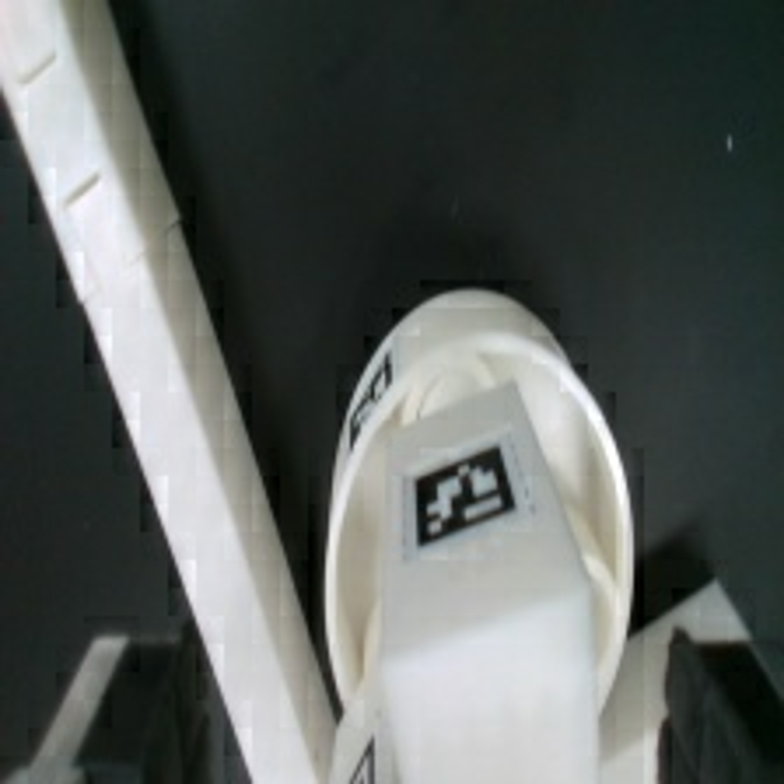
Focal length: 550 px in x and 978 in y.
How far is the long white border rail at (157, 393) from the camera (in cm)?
16.8
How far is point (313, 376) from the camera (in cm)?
19.8
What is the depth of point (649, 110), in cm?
18.5
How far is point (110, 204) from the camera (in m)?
0.155
